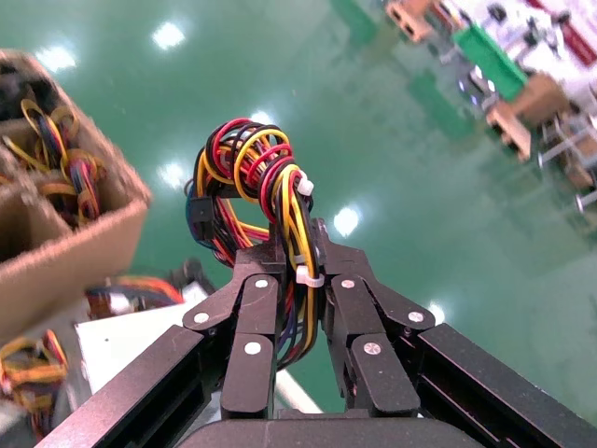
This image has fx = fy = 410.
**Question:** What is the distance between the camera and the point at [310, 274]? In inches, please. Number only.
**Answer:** 5.1

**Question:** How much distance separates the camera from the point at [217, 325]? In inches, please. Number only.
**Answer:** 3.9

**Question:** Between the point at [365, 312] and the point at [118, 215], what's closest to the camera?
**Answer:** point at [365, 312]

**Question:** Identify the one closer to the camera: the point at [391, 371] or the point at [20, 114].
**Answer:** point at [391, 371]

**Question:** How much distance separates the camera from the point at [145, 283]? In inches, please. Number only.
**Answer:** 17.1

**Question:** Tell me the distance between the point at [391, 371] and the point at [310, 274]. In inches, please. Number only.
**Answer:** 2.0

